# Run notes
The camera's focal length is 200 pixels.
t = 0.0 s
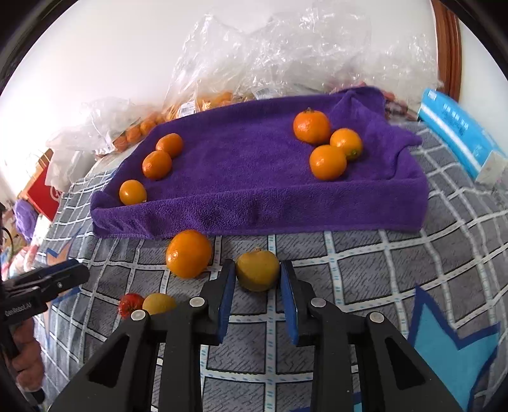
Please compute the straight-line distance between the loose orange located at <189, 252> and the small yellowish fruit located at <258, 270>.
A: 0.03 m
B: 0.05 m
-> B
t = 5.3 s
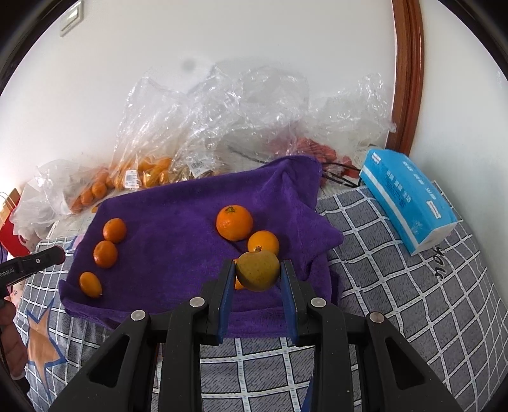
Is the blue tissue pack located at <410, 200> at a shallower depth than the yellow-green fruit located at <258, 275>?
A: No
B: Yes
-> A
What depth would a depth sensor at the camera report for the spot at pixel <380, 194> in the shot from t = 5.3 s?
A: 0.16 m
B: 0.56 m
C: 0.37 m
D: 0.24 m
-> D
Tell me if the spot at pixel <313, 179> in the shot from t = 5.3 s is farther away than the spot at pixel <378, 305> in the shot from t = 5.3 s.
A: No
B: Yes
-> B
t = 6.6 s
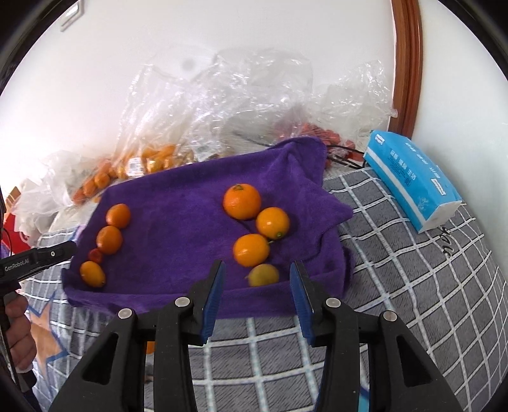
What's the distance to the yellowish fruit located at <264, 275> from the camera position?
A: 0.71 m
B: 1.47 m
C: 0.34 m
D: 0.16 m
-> D
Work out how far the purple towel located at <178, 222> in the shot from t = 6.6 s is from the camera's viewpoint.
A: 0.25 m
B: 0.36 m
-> A
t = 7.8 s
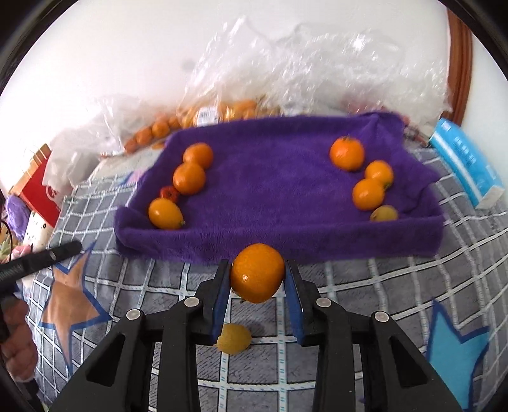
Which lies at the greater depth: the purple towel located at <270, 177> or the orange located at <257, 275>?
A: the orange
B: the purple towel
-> B
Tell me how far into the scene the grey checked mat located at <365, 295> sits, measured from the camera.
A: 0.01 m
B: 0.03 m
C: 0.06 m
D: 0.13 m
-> D
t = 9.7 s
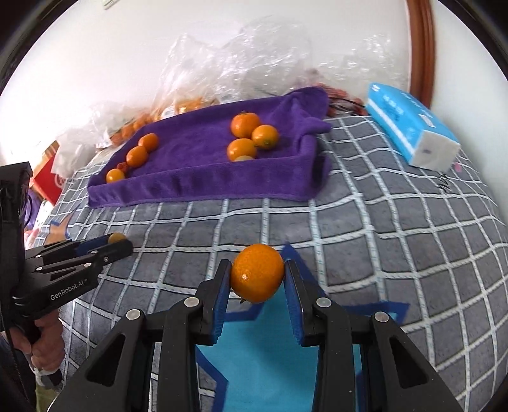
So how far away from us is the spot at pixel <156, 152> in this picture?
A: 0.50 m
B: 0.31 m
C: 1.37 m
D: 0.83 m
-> B
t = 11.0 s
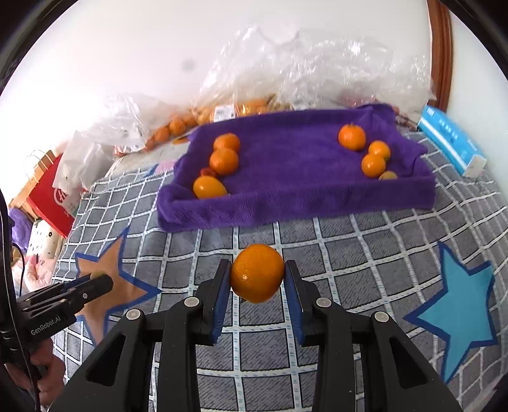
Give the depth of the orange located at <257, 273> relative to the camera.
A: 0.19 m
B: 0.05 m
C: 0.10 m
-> C
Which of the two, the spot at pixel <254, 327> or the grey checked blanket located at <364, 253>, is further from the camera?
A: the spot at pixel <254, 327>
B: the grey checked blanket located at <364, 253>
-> B
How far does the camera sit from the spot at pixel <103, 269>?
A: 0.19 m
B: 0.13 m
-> A
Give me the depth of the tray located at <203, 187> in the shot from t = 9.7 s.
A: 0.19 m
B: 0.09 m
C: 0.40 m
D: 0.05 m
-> A
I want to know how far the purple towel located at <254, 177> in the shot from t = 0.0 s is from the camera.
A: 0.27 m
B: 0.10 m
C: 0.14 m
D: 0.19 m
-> D
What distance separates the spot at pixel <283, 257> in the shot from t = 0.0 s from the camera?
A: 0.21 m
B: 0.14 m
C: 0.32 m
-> B
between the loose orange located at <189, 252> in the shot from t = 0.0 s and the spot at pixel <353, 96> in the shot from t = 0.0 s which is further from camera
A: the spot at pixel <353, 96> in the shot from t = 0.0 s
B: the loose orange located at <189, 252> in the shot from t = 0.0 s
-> A
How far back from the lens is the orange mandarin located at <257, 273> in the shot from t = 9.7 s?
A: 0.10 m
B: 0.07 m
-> A
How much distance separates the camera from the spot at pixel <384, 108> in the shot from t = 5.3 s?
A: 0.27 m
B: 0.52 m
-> A
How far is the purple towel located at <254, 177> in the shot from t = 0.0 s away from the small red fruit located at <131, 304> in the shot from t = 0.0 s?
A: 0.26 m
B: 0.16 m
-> B
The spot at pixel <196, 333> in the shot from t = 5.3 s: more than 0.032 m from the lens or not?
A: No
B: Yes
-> B
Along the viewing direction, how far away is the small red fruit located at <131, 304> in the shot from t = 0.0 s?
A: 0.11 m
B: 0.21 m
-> A
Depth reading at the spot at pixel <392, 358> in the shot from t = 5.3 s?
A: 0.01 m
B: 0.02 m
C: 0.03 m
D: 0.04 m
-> D
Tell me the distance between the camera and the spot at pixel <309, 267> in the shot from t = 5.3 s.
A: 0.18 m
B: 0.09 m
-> A
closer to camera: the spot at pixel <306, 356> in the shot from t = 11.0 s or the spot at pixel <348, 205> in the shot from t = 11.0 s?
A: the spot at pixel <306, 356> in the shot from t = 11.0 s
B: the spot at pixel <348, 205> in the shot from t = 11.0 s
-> A
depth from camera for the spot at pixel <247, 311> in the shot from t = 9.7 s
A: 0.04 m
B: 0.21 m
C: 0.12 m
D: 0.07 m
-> C
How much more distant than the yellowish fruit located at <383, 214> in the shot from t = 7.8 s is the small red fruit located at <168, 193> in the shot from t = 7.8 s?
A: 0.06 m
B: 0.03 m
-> A
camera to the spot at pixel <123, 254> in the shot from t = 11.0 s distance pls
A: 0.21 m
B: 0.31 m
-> A
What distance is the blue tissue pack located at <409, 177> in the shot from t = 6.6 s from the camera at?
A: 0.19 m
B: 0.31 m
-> A
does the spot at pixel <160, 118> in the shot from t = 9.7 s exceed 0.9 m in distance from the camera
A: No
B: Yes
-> A
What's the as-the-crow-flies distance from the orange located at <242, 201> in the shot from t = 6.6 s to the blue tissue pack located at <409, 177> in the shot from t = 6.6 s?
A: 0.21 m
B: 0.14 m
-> A
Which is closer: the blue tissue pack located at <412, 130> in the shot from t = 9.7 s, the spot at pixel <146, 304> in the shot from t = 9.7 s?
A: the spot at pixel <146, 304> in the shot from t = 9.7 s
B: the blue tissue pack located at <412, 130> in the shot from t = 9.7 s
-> A
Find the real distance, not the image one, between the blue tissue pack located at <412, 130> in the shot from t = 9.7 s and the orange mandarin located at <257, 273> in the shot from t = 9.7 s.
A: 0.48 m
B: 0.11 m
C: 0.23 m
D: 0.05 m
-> C
